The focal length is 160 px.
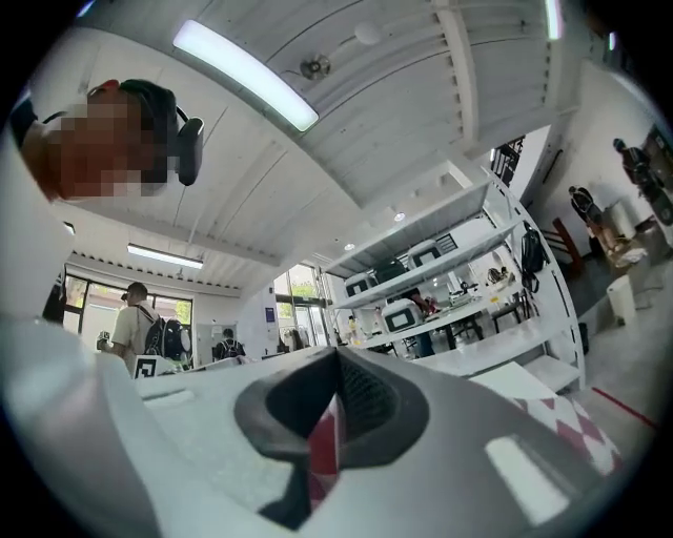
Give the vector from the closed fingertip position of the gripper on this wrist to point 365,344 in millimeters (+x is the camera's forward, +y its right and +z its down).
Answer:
(1208, 270, 614)

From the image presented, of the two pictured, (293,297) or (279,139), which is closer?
(279,139)

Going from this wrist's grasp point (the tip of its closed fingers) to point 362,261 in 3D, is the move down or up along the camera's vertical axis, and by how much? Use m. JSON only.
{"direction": "up", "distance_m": 0.145}

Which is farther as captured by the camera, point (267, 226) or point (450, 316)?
point (267, 226)

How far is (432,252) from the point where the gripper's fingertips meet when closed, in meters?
1.495

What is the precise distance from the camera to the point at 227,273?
3289mm

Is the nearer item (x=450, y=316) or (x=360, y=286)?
(x=450, y=316)

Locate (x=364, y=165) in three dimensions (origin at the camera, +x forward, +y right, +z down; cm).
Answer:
(185.3, 37.7, -136.5)

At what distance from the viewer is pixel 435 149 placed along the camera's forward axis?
5.677ft

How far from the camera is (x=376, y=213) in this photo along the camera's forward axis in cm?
230.0

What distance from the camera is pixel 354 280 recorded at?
1713 millimetres

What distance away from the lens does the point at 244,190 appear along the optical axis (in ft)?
5.690

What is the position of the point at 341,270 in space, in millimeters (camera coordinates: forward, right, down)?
(1927, 68, 20)

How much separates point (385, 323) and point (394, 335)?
0.549 feet

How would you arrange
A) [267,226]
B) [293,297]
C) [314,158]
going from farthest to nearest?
[293,297]
[267,226]
[314,158]

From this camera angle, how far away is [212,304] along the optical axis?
3381 mm

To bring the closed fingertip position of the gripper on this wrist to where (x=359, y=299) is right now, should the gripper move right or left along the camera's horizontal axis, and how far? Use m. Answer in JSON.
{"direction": "right", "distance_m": 0.229}

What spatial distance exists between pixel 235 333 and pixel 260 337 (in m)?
0.734

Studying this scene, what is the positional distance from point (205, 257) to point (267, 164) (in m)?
2.268

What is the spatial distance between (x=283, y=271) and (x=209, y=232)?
159.7 centimetres

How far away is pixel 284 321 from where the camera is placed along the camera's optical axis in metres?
5.103

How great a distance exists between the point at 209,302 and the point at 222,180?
10.526 feet

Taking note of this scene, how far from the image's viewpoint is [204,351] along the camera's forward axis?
2.505 meters

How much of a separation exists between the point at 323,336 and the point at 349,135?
649.0 centimetres

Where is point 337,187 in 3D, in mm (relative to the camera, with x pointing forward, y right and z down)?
(1848, 17, -1018)

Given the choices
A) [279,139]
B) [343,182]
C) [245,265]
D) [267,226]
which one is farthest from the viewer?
[245,265]

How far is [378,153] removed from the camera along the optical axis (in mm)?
1725
